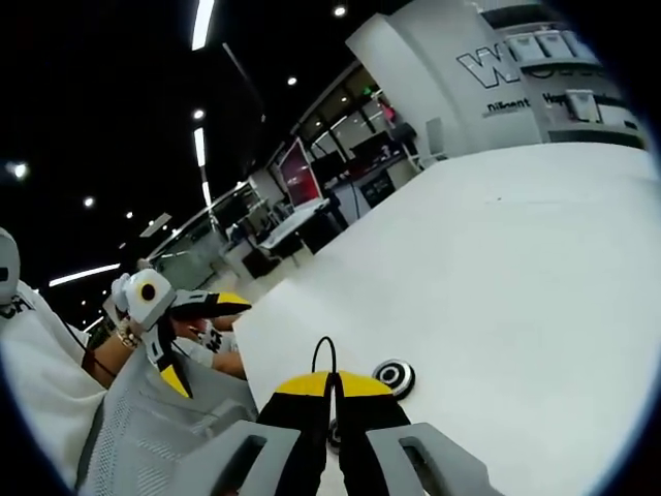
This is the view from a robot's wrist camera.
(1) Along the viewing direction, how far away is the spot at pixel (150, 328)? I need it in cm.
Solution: ~20.4 cm
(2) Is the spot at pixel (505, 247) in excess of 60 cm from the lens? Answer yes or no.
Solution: No
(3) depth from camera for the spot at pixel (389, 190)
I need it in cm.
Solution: ~208.4 cm
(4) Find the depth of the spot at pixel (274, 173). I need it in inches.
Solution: ~165.6 in
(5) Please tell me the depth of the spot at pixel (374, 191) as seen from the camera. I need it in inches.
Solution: ~80.0 in
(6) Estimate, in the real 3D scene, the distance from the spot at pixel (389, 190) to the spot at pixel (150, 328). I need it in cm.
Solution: ~220.5 cm
